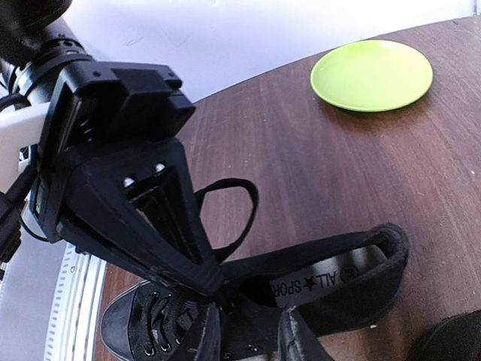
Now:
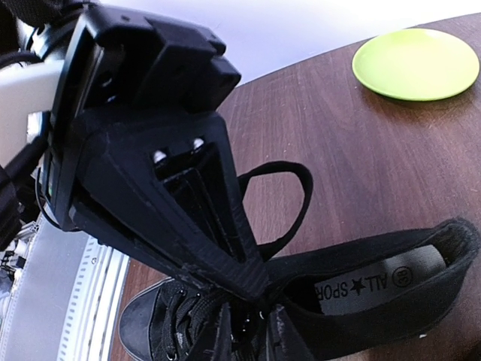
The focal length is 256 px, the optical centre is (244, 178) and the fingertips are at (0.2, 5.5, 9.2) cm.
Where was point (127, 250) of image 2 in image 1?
[106, 257]
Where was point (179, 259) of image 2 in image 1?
[147, 262]
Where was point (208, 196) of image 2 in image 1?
[171, 211]
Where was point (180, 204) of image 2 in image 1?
[148, 216]
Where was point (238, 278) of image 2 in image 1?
[196, 277]
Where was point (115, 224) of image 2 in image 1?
[96, 236]
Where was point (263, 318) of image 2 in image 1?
[224, 312]
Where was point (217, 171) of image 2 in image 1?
[177, 189]
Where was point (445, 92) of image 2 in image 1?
[397, 103]
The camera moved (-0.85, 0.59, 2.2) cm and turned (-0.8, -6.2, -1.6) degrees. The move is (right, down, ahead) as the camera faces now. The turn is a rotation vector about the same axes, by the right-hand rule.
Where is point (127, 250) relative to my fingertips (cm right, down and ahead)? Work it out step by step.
In image 1: (106, 257)
Lens distortion: too large to triangulate
Depth ~ 8.8 cm
Right of the camera ~ -4.5 cm
Down from the camera ~ 2.7 cm
Offset = (right, down, depth) - fingertips = (-4.5, 2.7, 8.8) - (0.2, 5.5, 9.2) = (-4.7, -2.8, -0.4) cm
Would closing now pinch that exact spot? no
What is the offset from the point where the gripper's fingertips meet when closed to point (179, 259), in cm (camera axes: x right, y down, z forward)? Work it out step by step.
In image 1: (147, 262)
Lens distortion: too large to triangulate
Depth ~ 8.1 cm
Right of the camera ~ -2.2 cm
Down from the camera ~ 2.7 cm
Offset = (right, down, depth) - fingertips = (-2.2, 2.7, 8.1) - (0.2, 5.5, 9.2) = (-2.4, -2.8, -1.1) cm
Would closing now pinch that exact spot? no
